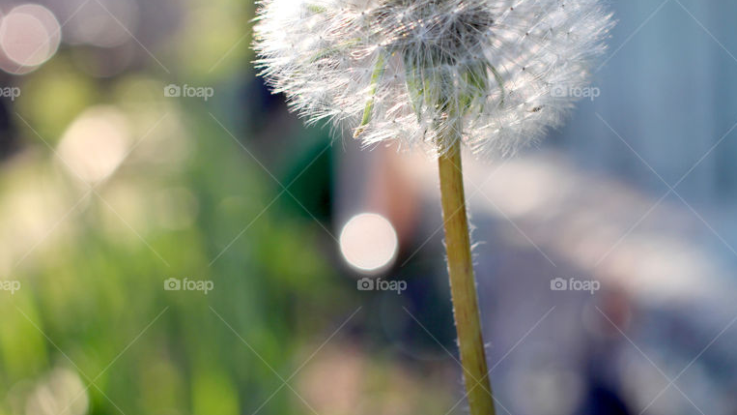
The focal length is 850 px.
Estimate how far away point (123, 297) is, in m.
0.16
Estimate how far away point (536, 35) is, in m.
0.11
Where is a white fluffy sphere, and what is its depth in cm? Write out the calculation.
Position in the image: (435, 13)
Endpoints: (258, 15), (603, 10)
Apparent size = √((603 − 258)² + (15 − 10)²) = 345 px
Real size ≈ 4.4 cm
Distance = focal length × real size ÷ apparent size = 850 × 4.4 ÷ 345 = 10.8 cm
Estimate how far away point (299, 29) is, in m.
0.11
